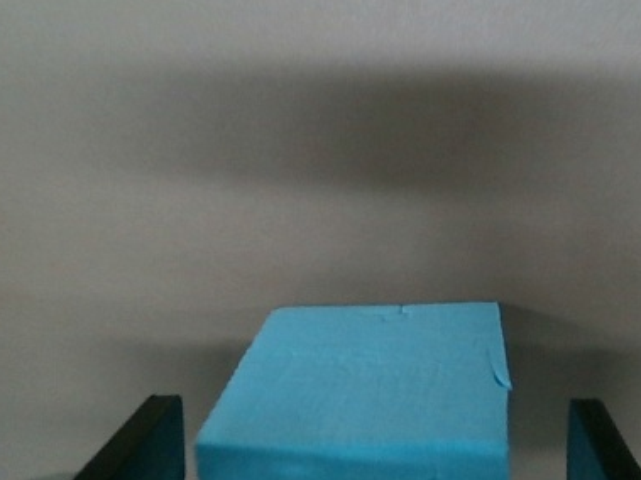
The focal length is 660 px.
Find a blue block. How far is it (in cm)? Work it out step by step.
Position in the image: (352, 445)
Opposite edges: (200, 433), (506, 433)
Size in the image = 506 - 200 = 306 px
Physical size ≈ 6.0 cm
Distance from the camera = focal length · physical size / size in the image = 660 · 6.0 / 306 = 12.9 cm
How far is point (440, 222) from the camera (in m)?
0.172
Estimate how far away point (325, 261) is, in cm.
17.6
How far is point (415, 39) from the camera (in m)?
0.160
